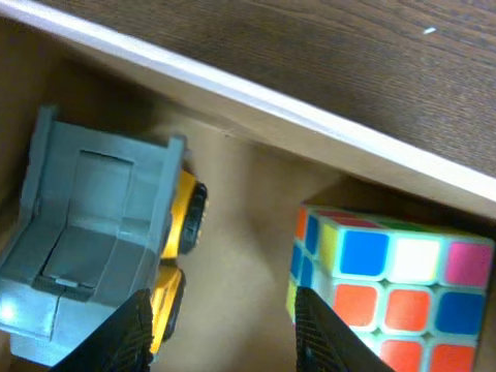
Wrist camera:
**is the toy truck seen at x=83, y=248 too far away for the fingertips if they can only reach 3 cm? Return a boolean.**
True

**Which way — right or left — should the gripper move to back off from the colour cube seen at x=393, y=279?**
Left.

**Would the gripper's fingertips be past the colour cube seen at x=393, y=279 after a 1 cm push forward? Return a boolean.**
False

